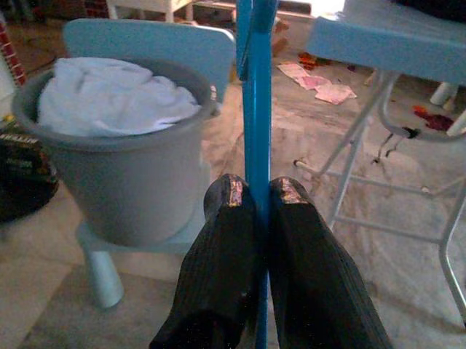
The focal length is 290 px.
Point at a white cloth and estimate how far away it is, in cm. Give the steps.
Location: (96, 97)
Edge pixels: (40, 97), (193, 97)
Size in the image = 193 − 40 = 153 px
True size ≈ 24.7 cm
Depth = focal length × true size / size in the image = 290 × 24.7 / 153 = 46.8 cm
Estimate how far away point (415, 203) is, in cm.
121.1
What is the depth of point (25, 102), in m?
0.464
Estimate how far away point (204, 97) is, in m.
0.526
